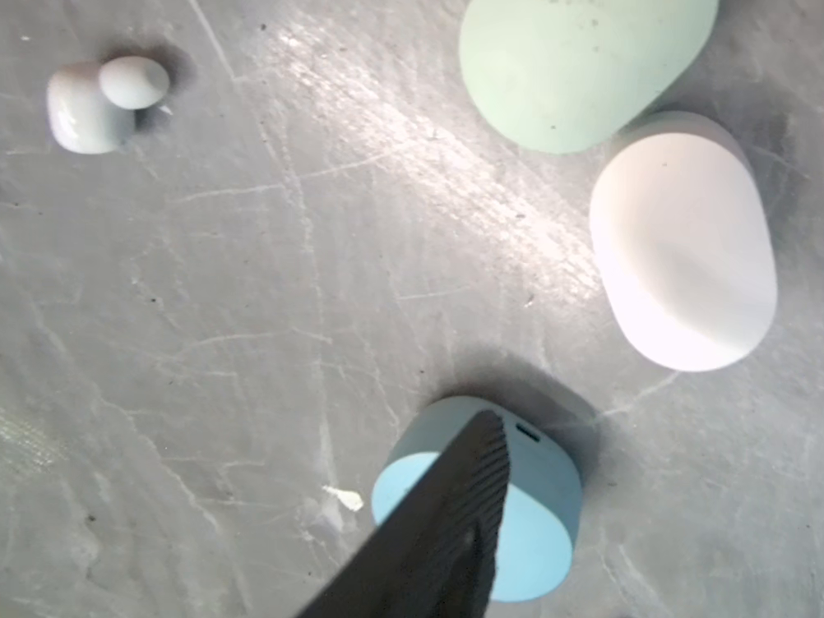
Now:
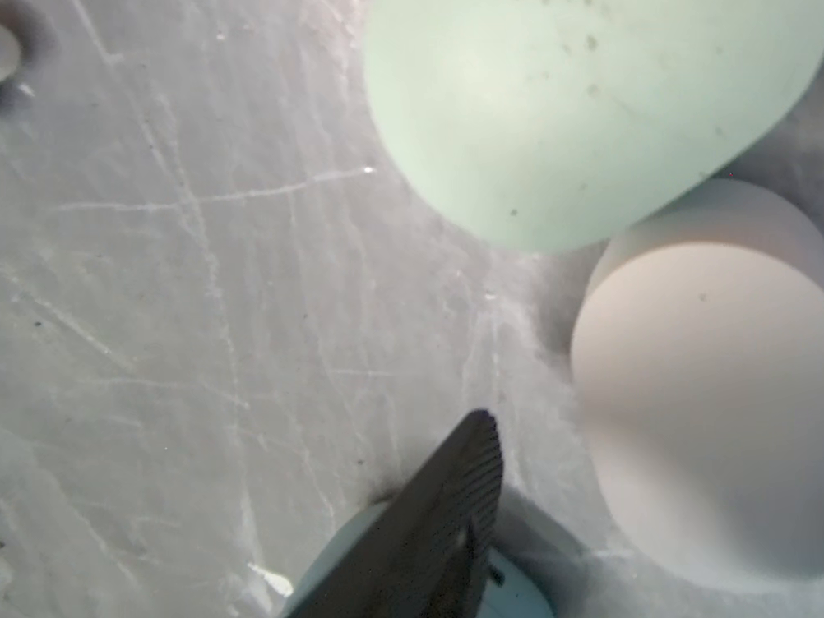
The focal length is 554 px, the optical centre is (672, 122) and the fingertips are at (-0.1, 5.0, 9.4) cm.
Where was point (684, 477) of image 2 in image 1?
[664, 282]
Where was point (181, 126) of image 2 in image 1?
[290, 123]
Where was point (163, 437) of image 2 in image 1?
[255, 383]
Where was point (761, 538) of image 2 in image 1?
[714, 325]
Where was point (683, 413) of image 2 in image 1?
[660, 242]
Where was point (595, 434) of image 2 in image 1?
[607, 270]
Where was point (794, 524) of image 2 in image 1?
[732, 314]
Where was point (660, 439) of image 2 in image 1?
[647, 257]
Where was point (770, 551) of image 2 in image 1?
[721, 334]
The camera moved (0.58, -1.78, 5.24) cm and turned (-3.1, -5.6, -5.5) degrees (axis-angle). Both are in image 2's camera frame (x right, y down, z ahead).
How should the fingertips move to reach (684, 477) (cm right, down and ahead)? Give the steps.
In image 1: (664, 282)
Lens distortion: small
With the camera's turn undone = (664, 282) rotated by (3.1, 5.6, 5.5) degrees = (704, 251)
Parallax in y = 251 - 477 = -226 px
Pixels from centre = 251 - 122 = 129 px
Depth = (focal length * move down - pixels from centre * move ahead) / parallax = (554 * (-1.78) - 129 * 5.24) / (-226) = (-986.12 - 675.96) / (-226) = -1662.08 / (-226) = 7.4 cm
Right of the camera ≈ 0.2 cm
Down from the camera ≈ 4.4 cm
From the fingertips = (right, down, depth) - fingertips = (0.2, 4.4, 7.4) - (-0.1, 5.0, 9.4) = (0.3, -0.6, -2.0) cm
Between the fingers? maybe
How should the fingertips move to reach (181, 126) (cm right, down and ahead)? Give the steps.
In image 1: (290, 123)
Lens distortion: small
With the camera's turn undone = (290, 123) rotated by (3.1, 5.6, 5.5) degrees = (367, 62)
Parallax in x = 367 - 181 = 186 px
Pixels from centre = 367 - 672 = -305 px
Depth = (focal length * move right - pixels from centre * move ahead) / parallax = (554 * 0.58 - (-305) * 5.24) / 186 = (321.32 - (-1598.2)) / 186 = 1919.52 / 186 = 10.3 cm
Right of the camera = (x - centre x) * depth / focal length = (181 - 672) * 10.3 / 554 = -9.1 cm
Down from the camera = (y - centre y) * depth / focal length = (126 - 122) * 10.3 / 554 = 0.1 cm
From the fingertips = (right, down, depth) - fingertips = (-9.1, 0.1, 10.3) - (-0.1, 5.0, 9.4) = (-9.0, -4.9, 0.9) cm
Between the fingers? no
